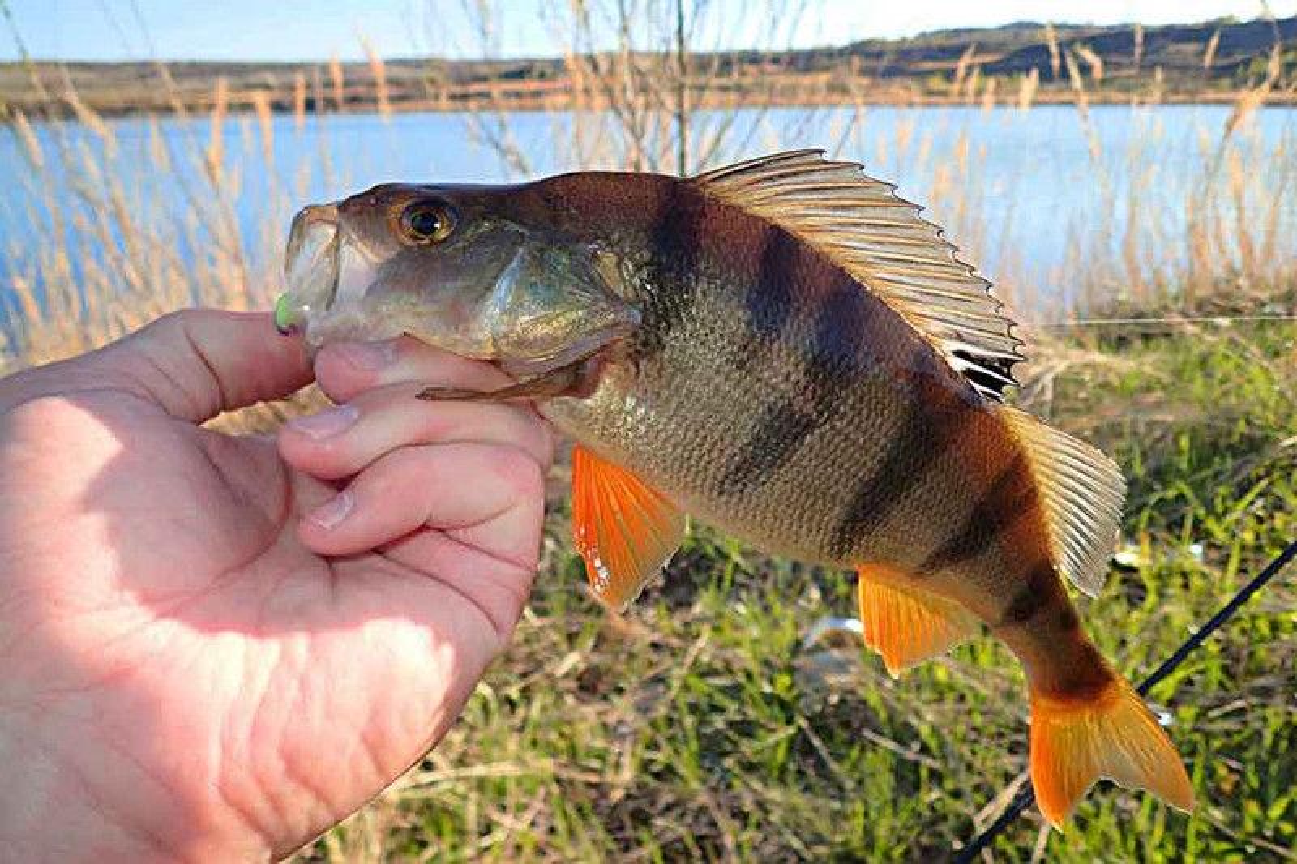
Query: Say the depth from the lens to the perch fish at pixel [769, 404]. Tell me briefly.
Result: 36.8 centimeters or so.
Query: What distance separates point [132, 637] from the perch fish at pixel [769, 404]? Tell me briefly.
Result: 15.6 centimeters
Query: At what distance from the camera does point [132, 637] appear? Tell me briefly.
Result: Estimated at 37.6 centimeters.
